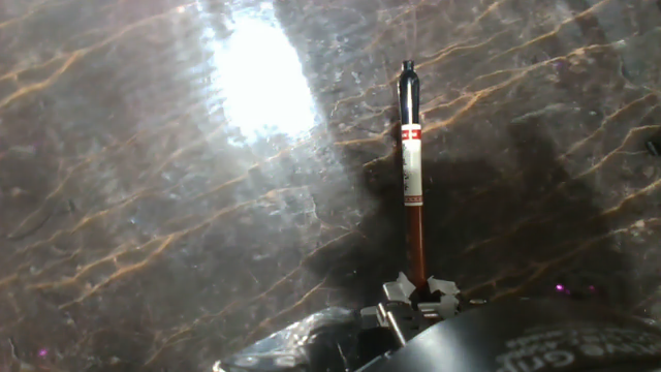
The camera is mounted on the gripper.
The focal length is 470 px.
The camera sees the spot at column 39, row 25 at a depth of 33.3 centimetres.
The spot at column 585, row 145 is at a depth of 36.7 centimetres.
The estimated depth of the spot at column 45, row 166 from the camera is 34.7 centimetres.
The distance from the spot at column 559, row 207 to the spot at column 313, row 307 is 21.1 centimetres.
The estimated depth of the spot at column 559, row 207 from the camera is 37.3 centimetres.
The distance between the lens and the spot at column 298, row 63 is 34.6 centimetres.
